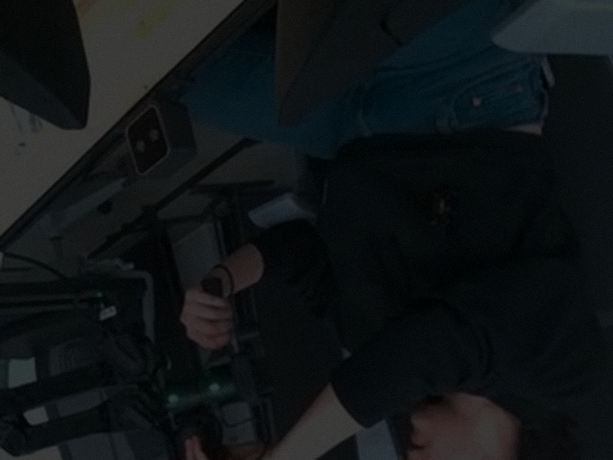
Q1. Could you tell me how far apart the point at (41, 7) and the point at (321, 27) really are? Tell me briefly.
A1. Straight line: 40 millimetres.

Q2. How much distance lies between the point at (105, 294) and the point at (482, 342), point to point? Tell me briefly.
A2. It's about 501 millimetres.

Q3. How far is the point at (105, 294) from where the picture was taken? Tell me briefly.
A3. Approximately 871 millimetres.

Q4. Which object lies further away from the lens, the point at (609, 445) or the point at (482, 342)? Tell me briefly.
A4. The point at (609, 445) sits farther back.

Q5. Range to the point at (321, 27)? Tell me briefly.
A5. Roughly 70 millimetres from the viewpoint.

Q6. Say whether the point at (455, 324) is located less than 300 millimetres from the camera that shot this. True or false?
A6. false

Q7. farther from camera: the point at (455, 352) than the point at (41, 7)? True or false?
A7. true

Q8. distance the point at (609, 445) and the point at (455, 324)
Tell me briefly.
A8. I get 1584 millimetres.

